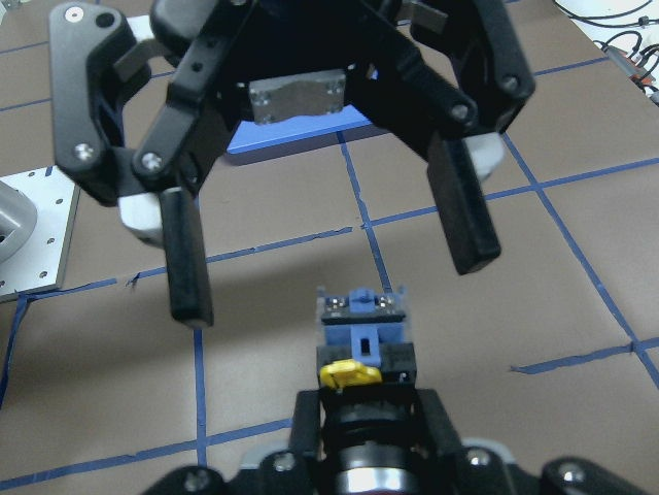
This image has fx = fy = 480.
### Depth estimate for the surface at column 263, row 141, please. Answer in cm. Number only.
77.0

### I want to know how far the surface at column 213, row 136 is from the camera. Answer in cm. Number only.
15.6

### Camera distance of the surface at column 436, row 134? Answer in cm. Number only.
15.4

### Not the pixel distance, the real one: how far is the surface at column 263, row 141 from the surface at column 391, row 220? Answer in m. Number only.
0.262

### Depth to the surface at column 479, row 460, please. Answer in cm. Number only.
11.1

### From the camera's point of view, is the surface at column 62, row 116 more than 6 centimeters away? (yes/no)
yes

